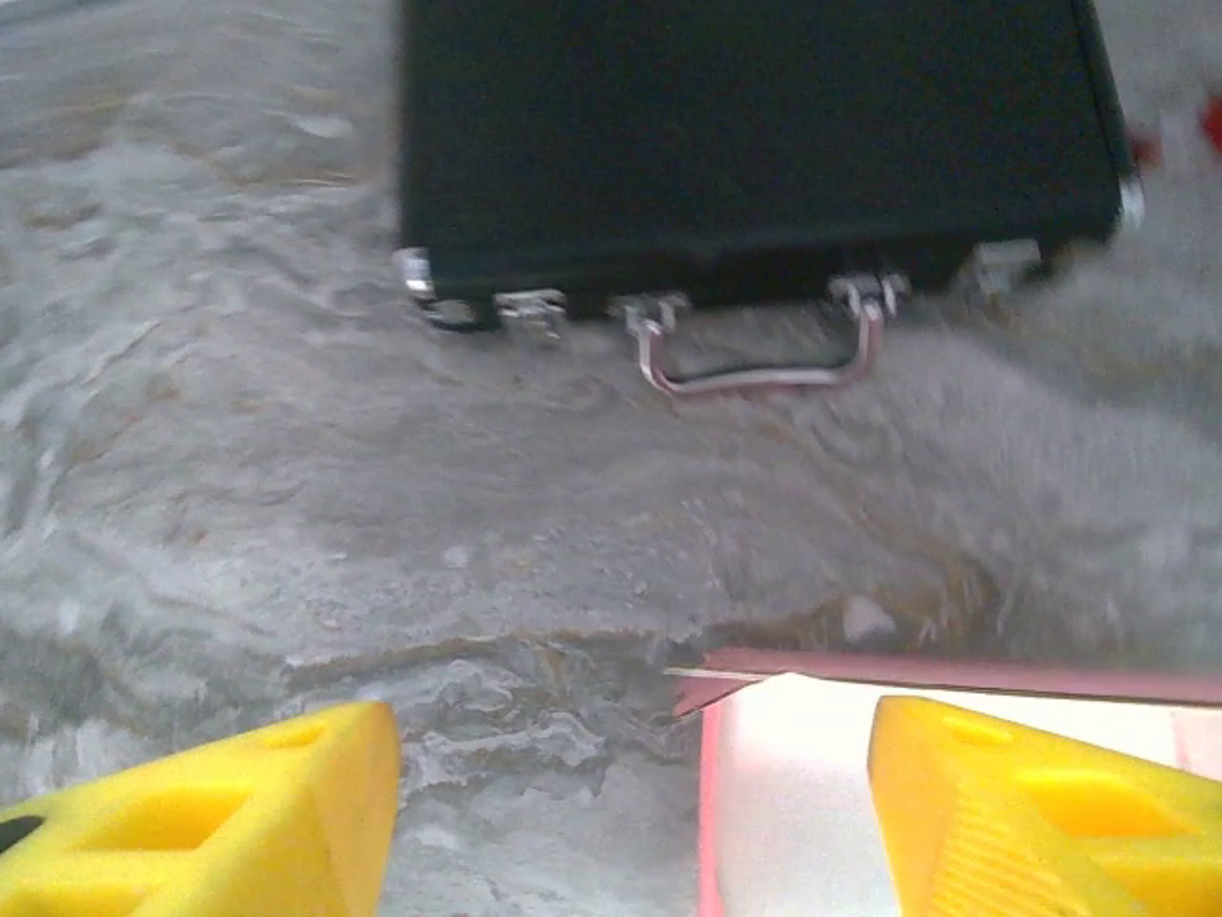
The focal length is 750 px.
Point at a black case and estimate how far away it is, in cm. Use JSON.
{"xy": [722, 151], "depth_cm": 29.8}
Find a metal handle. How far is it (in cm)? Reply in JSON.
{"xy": [871, 297], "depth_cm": 31.8}
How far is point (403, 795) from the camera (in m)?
0.312
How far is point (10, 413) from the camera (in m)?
0.357
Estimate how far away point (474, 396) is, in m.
0.349
